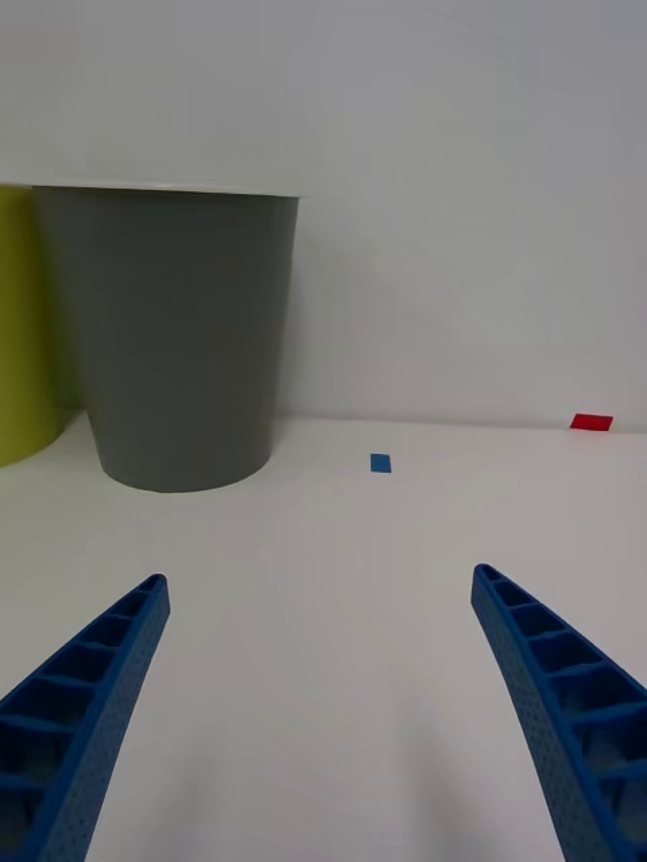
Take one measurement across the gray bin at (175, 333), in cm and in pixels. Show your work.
Actual size ≈ 15.9 cm
Edge pixels: (72, 337), (280, 346)
Size in the image = √((280 - 72)² + (346 - 337)²) = 208 px
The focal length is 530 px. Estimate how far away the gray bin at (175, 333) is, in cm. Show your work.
Distance from the camera = focal length · actual size / size in the image = 530 · 15.9 / 208 = 40.5 cm
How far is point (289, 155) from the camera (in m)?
0.488
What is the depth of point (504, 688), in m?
0.268
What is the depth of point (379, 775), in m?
0.224
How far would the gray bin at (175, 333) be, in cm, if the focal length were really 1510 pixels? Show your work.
Distance from the camera = focal length · actual size / size in the image = 1510 · 15.9 / 208 = 115.4 cm
